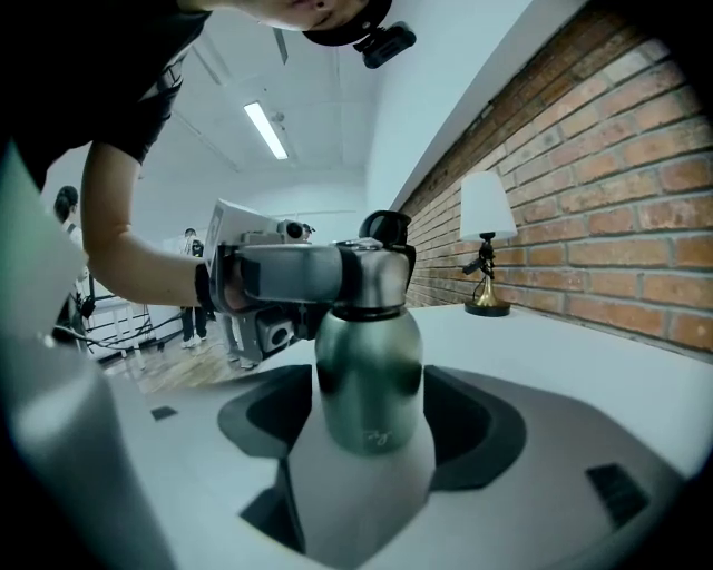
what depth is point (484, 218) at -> Estimated at 33.4 centimeters.
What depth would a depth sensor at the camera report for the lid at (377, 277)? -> Close to 7.3 centimeters.
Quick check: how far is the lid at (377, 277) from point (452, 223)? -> I'd say 84.4 centimeters.
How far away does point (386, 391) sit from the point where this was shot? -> Point (386, 391) sits about 7.2 centimeters away.
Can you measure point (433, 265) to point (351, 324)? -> I'd say 104.7 centimeters.
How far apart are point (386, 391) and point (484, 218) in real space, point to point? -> That's roughly 43.2 centimeters.
